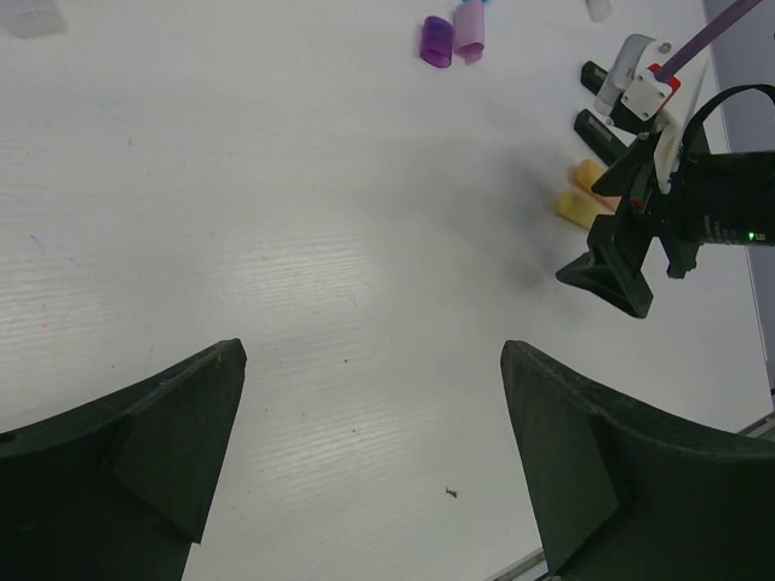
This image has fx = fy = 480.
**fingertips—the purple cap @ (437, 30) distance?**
Approximately 12 inches.

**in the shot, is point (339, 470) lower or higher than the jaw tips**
Lower.

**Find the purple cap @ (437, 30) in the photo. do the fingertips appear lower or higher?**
Lower.

